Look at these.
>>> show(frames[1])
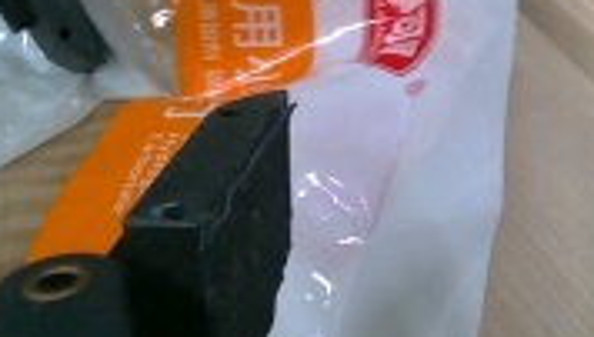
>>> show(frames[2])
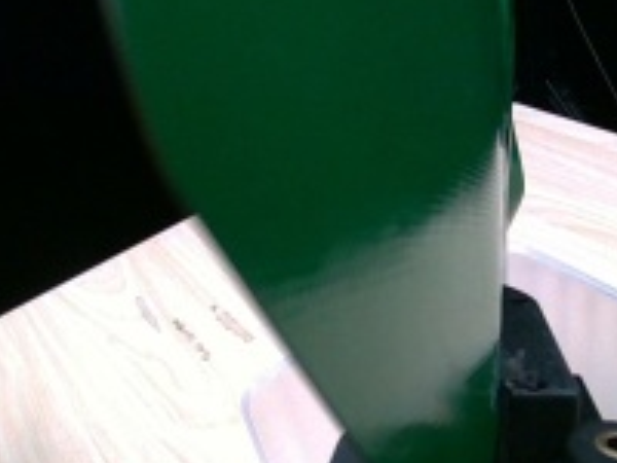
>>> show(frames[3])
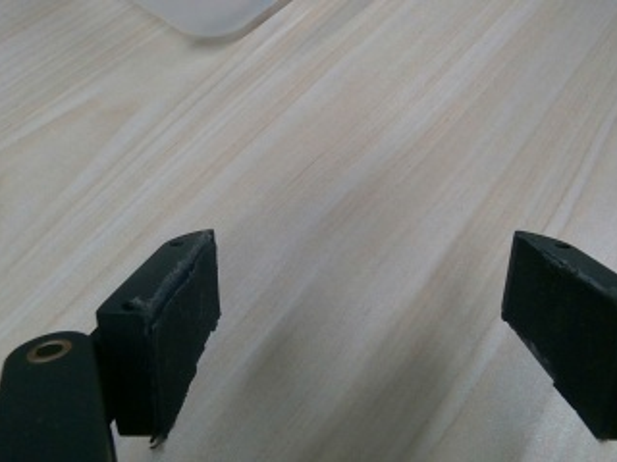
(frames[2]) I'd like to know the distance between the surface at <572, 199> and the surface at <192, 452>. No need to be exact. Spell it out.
Twenty-nine centimetres
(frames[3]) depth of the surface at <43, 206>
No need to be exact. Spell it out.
Sixteen centimetres
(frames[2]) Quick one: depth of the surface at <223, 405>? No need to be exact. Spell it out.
Thirty-six centimetres
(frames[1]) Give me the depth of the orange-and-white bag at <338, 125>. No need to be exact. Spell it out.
Nineteen centimetres
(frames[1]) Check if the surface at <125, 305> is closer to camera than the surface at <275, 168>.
Yes
